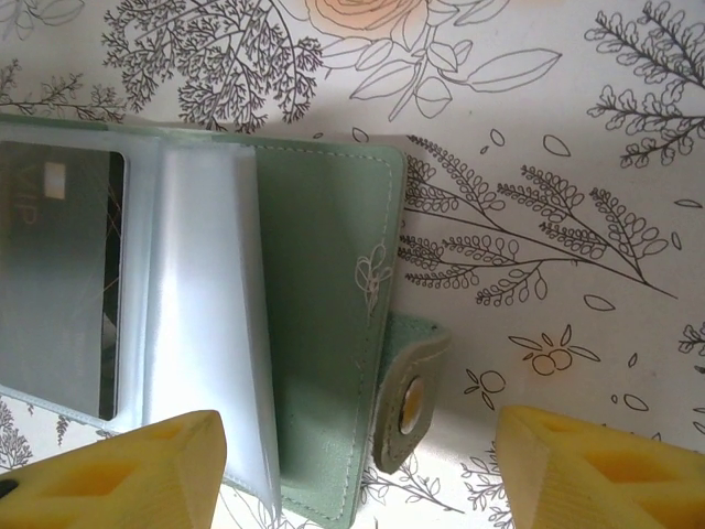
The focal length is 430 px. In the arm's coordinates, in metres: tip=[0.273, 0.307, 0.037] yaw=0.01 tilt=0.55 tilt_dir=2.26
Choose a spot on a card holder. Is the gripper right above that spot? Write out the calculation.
Card holder: pixel (354, 368)
Spot straight below the gripper: (385, 401)
Offset right in the image ≈ -0.008 m
Offset up in the image ≈ 0.008 m
Image right, in the arm's axes = (cos(yaw), sin(yaw)) = (cos(0.01), sin(0.01)) = (1.000, 0.010)
Image up, in the arm's axes = (-sin(yaw), cos(yaw)) = (-0.010, 1.000)
Move = offset right × image right + offset up × image up = -0.008 × (1.000, 0.010) + 0.008 × (-0.010, 1.000) = (-0.008, 0.008) m
Goal = tip + move = (0.273, 0.307) + (-0.008, 0.008) = (0.265, 0.315) m
Length of the move = √((-0.008)² + 0.008²) = 0.011 m
Lined up (within 0.02 m)? 0.011 < 0.02, so yes
